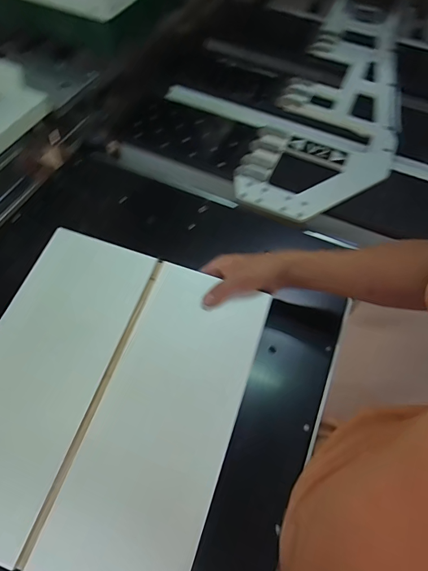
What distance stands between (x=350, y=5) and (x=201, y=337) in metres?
1.063

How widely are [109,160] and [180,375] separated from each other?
0.497 meters

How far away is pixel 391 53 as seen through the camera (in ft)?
3.223

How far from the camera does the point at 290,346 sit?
1.822 feet

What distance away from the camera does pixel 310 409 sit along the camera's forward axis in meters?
0.567

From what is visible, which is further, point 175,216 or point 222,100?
point 222,100

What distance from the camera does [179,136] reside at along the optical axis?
2.577 feet

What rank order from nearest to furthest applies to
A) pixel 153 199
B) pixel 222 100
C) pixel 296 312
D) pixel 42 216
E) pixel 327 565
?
pixel 327 565 < pixel 296 312 < pixel 42 216 < pixel 153 199 < pixel 222 100

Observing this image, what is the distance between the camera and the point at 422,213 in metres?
0.730

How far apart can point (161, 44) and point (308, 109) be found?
2.111 feet

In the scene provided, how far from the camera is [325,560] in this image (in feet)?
1.176

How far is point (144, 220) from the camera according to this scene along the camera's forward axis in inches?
30.67

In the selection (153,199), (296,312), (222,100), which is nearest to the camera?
(296,312)

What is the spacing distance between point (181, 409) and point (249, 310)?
190mm

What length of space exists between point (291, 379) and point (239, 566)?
10.34 inches

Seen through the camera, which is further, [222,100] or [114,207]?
[222,100]

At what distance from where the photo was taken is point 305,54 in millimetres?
1004

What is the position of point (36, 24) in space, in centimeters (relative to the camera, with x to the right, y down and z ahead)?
(-37.0, -54.5, 75.4)

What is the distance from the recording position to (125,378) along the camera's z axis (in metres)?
0.569

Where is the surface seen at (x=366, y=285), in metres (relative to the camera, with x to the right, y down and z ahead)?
(0.204, 0.000, 0.499)

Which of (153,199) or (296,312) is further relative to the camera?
(153,199)

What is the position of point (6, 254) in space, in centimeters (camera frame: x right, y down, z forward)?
(-36.9, -5.6, 65.0)

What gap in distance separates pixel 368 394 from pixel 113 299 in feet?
2.321
